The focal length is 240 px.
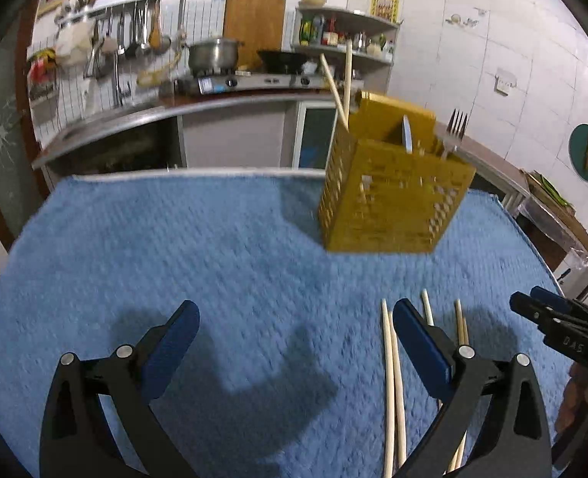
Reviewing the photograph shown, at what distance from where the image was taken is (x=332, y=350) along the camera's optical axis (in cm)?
17.9

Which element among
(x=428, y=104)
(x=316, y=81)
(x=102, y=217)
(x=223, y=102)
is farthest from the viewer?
(x=428, y=104)

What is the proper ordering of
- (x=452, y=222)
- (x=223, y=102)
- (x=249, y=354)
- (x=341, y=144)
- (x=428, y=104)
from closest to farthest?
(x=249, y=354), (x=341, y=144), (x=452, y=222), (x=223, y=102), (x=428, y=104)

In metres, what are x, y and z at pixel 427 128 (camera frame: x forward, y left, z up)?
(0.235, -0.164, 0.135)

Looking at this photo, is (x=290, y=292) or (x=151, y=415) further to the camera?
(x=290, y=292)

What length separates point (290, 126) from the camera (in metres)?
1.14

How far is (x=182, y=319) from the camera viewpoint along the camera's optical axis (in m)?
0.09

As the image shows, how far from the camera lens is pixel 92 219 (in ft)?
0.81

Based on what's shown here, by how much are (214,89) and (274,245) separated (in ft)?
2.85

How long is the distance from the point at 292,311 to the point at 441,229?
0.20 meters

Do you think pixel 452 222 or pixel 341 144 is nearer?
pixel 341 144

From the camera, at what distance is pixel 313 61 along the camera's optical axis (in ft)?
4.40

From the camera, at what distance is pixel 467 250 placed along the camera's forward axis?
295 mm

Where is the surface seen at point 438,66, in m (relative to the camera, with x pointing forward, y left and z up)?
(1.041, -0.965, 1.147)

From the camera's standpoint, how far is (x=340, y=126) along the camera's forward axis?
8.54 inches

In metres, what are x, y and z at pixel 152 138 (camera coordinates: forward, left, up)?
(0.782, 0.580, 0.408)

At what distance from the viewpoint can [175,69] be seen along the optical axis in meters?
0.96

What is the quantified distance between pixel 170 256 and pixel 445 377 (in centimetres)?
25.0

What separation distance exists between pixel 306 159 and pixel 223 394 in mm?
1337

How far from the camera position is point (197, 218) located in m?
0.28

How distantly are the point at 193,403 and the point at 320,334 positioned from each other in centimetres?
11.9

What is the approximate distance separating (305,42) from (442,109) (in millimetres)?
1072

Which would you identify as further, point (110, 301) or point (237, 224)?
point (237, 224)
